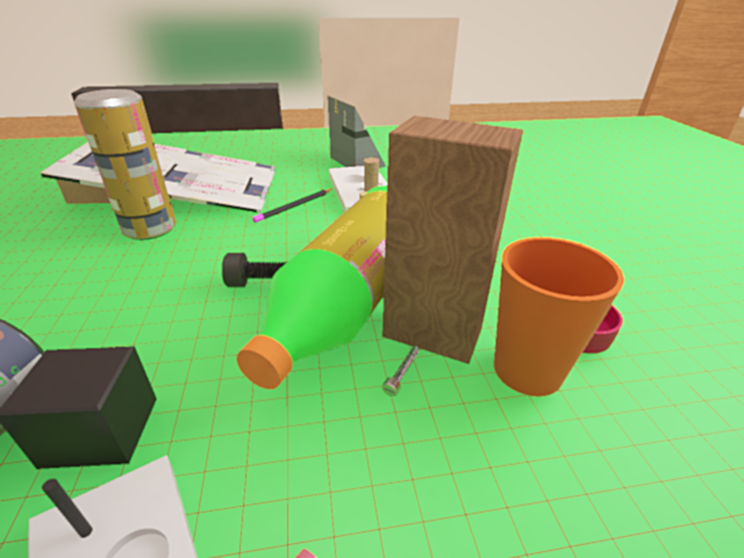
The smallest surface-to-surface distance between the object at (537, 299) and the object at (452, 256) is 0.005 m.
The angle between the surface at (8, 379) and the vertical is 15°.
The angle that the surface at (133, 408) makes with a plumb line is 0°.
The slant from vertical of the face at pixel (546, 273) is 7°.
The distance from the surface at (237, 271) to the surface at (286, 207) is 0.159 m.
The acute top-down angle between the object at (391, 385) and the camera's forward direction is 28°.
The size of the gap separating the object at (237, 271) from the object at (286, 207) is 0.098 m.
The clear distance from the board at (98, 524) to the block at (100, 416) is 0.013 m.
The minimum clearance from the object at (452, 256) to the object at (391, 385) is 0.006 m.
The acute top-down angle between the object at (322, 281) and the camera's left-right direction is 66°.
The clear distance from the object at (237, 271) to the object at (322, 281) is 0.021 m.
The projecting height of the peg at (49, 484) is 0.040 m.
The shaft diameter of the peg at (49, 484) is 0.005 m.
